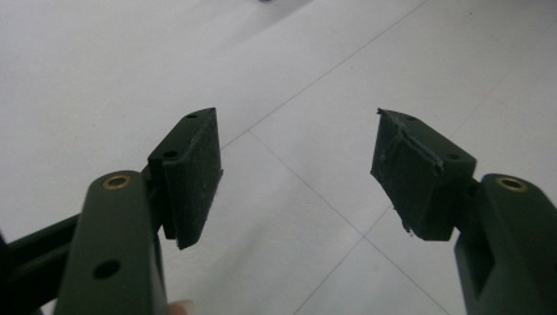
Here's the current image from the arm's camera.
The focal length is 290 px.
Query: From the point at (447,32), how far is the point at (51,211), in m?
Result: About 0.307 m.
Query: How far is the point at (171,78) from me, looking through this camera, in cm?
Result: About 20.5 cm.
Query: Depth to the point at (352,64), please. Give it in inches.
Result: About 8.5 in.
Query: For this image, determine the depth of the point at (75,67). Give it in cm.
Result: About 20.9 cm.
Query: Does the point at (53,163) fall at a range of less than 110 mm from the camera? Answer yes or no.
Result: No.
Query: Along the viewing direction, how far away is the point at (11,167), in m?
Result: About 0.165 m.
